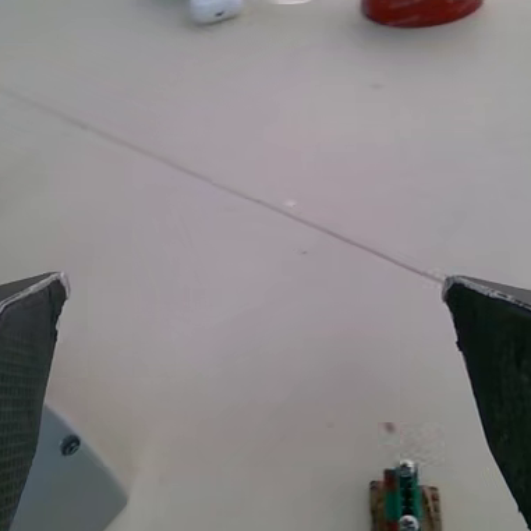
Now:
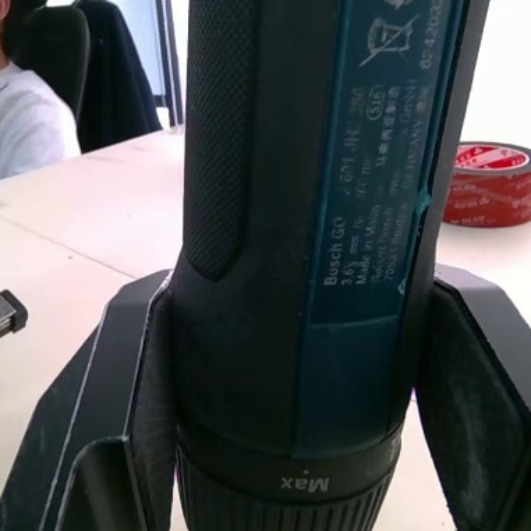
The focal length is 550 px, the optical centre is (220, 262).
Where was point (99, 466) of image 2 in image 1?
on the gripper
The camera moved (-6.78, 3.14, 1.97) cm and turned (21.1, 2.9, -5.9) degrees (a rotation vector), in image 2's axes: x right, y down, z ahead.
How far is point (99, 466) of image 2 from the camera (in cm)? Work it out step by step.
In image 1: it moves with the camera, so can't triangulate
Estimated depth ~ 5.9 cm
